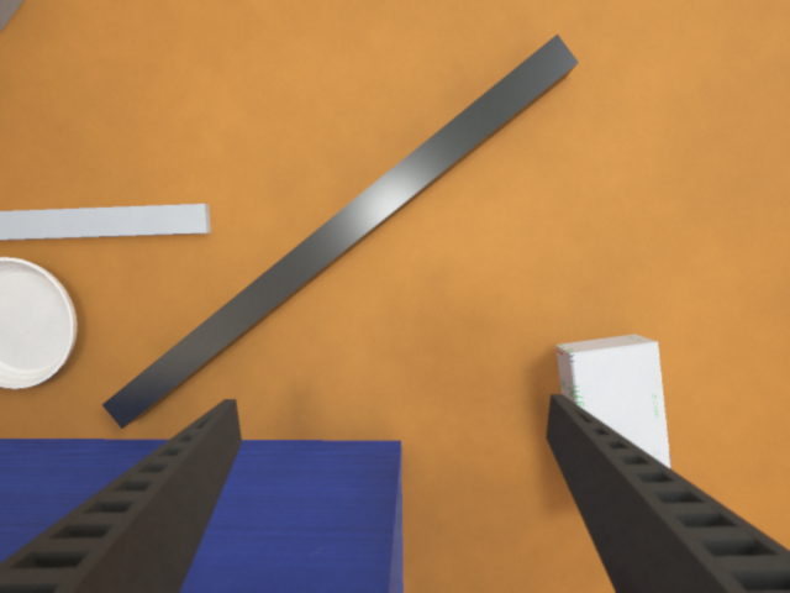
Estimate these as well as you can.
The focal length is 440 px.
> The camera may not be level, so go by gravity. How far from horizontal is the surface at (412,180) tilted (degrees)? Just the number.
0
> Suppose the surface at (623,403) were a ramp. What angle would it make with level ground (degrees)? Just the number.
0
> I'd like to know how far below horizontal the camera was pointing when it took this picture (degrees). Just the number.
85
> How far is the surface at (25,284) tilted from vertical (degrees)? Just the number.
90
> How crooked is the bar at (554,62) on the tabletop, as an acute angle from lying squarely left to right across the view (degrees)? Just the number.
38
